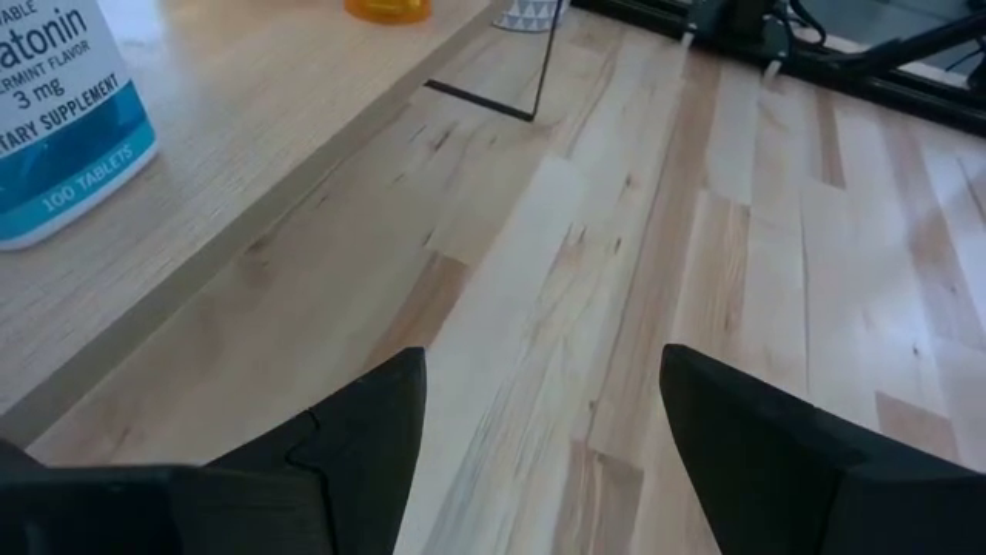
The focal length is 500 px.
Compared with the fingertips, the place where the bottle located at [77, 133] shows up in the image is higher.
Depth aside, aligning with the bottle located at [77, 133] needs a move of 106 mm to the left and 49 mm up.
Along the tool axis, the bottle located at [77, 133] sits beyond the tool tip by 21 mm.
